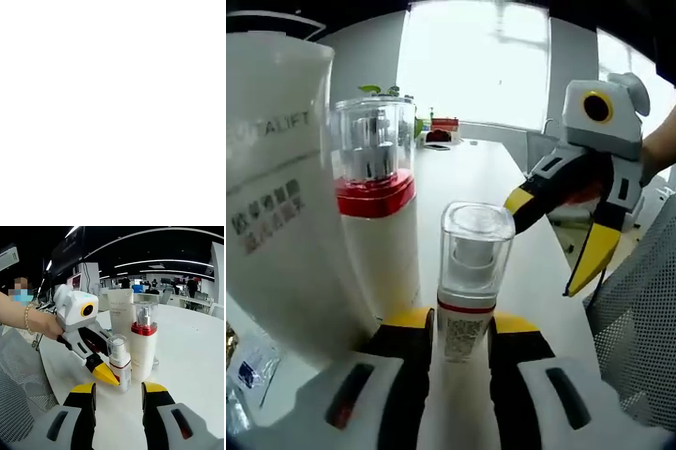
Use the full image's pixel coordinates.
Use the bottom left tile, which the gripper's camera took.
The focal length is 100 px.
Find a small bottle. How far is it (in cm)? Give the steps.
Pixel: (120, 360)
Edges: (109, 364), (131, 361)
Size in the image = √((131 − 109)² + (364 − 361)²) = 22 px
Real size ≈ 3.4 cm
Depth = focal length × real size ÷ size in the image = 100 × 3.4 ÷ 22 = 15.5 cm
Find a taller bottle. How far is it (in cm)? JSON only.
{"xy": [144, 341], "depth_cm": 15.3}
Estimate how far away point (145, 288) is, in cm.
272.7
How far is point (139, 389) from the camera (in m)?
0.193
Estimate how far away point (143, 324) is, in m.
0.150
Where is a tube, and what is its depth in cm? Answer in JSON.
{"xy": [121, 310], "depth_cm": 17.7}
